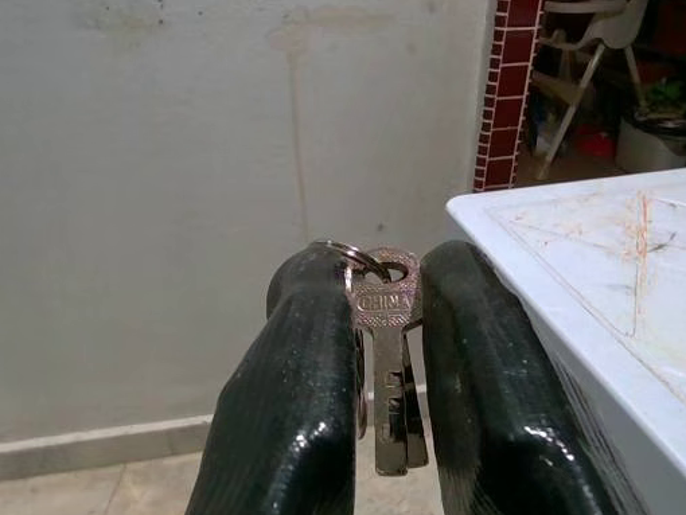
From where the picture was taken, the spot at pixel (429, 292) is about 8.8 centimeters away.
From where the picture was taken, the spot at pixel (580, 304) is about 35.0 centimeters away.
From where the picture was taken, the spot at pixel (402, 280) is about 9.9 centimeters away.
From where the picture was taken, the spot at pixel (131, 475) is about 108.1 centimeters away.
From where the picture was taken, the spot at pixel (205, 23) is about 73.6 centimeters away.
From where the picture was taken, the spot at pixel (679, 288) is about 36.6 centimeters away.
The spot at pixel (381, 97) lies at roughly 83.5 centimeters from the camera.
